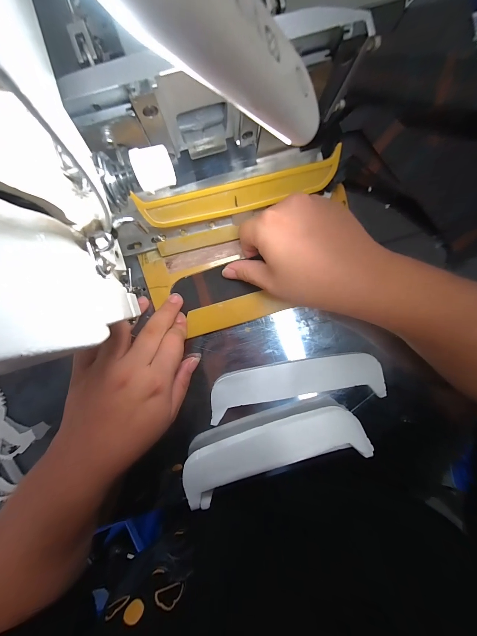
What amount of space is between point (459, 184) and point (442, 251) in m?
0.066

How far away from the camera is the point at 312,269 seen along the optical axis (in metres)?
0.194

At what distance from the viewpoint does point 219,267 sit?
0.862 feet

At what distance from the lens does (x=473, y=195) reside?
248 millimetres

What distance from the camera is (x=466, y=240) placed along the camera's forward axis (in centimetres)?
26.8

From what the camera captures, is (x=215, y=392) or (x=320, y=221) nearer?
(x=320, y=221)

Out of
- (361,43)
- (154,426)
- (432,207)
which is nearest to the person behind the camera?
(361,43)

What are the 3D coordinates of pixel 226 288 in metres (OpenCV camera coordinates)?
(-0.013, -0.032, 0.266)

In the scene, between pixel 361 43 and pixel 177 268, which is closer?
pixel 361 43

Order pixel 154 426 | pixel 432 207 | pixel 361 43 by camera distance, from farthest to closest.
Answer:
pixel 432 207, pixel 154 426, pixel 361 43

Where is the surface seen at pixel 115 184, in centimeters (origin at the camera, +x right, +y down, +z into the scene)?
(-5.7, -6.2, 11.5)

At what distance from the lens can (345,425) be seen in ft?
0.877

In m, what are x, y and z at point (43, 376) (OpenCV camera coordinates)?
(-0.223, 0.067, 0.285)

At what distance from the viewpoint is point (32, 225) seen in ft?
0.239

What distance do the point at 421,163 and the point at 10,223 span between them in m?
0.332

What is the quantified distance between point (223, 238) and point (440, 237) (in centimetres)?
23.8

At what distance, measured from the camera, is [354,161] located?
243 millimetres

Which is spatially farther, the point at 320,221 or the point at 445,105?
the point at 445,105

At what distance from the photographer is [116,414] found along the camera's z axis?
202 mm

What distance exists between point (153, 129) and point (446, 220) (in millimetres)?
295

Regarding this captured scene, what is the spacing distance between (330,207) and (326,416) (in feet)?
0.692

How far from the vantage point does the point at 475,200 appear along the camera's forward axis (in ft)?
0.822

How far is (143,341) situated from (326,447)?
216 mm
